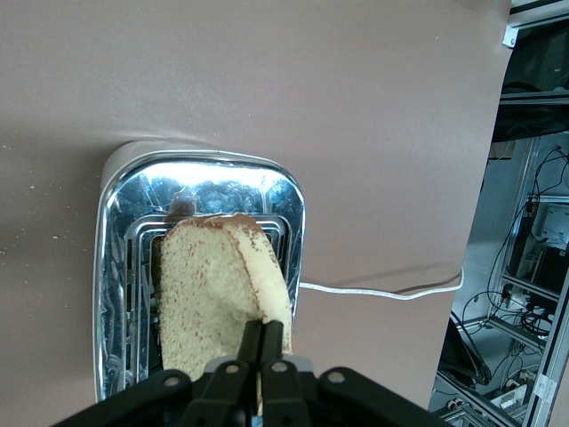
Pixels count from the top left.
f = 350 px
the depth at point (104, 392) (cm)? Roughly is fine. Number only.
24
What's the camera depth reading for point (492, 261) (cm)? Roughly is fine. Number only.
194
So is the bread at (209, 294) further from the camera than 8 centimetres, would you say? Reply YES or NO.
YES.
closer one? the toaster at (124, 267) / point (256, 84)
toaster at (124, 267)
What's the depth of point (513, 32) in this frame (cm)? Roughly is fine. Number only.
60
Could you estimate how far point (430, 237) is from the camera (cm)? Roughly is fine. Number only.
63
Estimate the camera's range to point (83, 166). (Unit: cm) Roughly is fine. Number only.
35
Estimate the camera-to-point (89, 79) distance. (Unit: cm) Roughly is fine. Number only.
34
